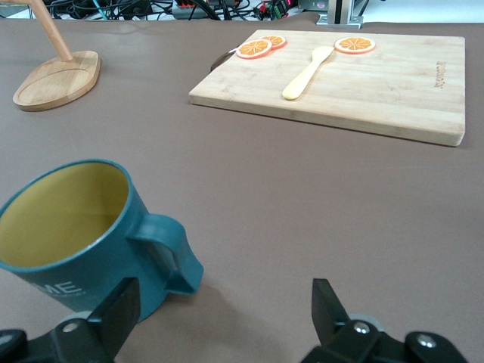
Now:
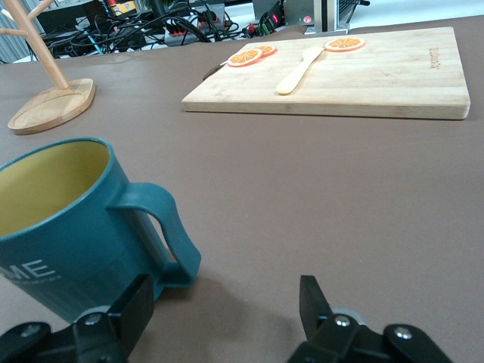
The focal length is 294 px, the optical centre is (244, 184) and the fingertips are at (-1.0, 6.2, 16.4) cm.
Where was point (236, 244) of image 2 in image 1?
[234, 255]
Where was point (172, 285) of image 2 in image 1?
[176, 292]
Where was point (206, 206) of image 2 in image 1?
[208, 212]
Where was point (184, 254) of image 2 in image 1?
[189, 271]
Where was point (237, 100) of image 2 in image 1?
[243, 100]
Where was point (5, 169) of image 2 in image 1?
[31, 186]
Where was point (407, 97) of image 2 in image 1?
[407, 118]
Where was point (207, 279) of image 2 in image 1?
[207, 286]
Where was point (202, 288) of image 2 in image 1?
[202, 295]
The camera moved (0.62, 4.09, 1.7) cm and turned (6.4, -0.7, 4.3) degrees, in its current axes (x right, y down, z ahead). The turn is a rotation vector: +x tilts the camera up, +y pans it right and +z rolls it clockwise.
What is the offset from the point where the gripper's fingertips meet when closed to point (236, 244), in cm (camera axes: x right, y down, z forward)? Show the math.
Match in image 1: (234, 255)
Lens distortion: small
Corrected for the turn = (234, 255) rotated by (-6.4, 0.7, -4.3) degrees = (244, 291)
Shift in y = 291 - 244 = 47 px
Pixels from centre = 291 - 184 = 107 px
Depth = (focal length * move down - pixels from centre * move ahead) / shift = (294 * 4.09 - 107 * 1.7) / 47 = (1202.46 - 181.9) / 47 = 1020.56 / 47 = 21.7 cm
Right of the camera = (x - centre x) * depth / focal length = (236 - 244) * 21.7 / 294 = -0.6 cm
Down from the camera = (y - centre y) * depth / focal length = (244 - 184) * 21.7 / 294 = 4.4 cm
Offset = (right, down, depth) - fingertips = (-0.6, 4.4, 21.7) - (-1.0, 6.2, 16.4) = (0.4, -1.8, 5.3) cm
Between the fingers? no
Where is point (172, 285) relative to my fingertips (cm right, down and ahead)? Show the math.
Match in image 1: (176, 292)
Lens distortion: small
Corrected for the turn = (176, 292) rotated by (-6.4, 0.7, -4.3) degrees = (186, 336)
Shift in y = 336 - 285 = 51 px
Pixels from centre = 336 - 184 = 152 px
Depth = (focal length * move down - pixels from centre * move ahead) / shift = (294 * 4.09 - 152 * 1.7) / 51 = (1202.46 - 258.4) / 51 = 944.06 / 51 = 18.5 cm
Right of the camera = (x - centre x) * depth / focal length = (172 - 244) * 18.5 / 294 = -4.5 cm
Down from the camera = (y - centre y) * depth / focal length = (285 - 184) * 18.5 / 294 = 6.4 cm
Offset = (right, down, depth) - fingertips = (-4.5, 6.4, 18.5) - (-1.0, 6.2, 16.4) = (-3.5, 0.2, 2.1) cm
Between the fingers? no
